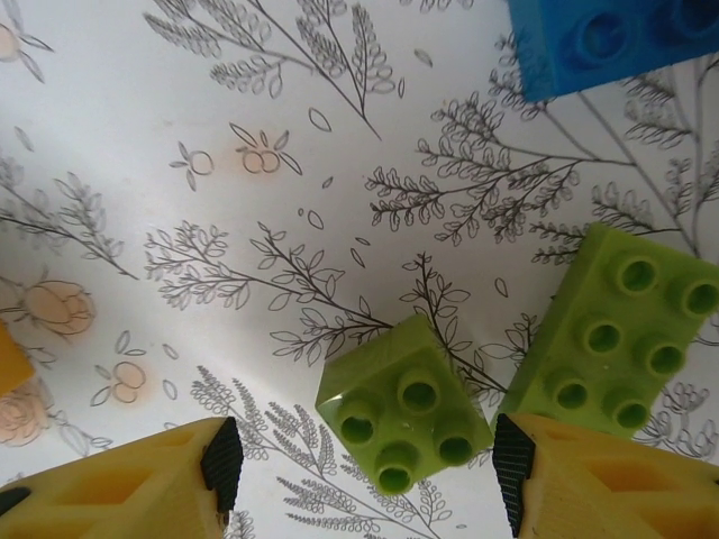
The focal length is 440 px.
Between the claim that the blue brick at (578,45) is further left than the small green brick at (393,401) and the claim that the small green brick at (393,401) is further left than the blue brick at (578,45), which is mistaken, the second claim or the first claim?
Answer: the first claim
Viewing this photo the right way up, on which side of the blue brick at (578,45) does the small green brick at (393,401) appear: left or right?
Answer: left
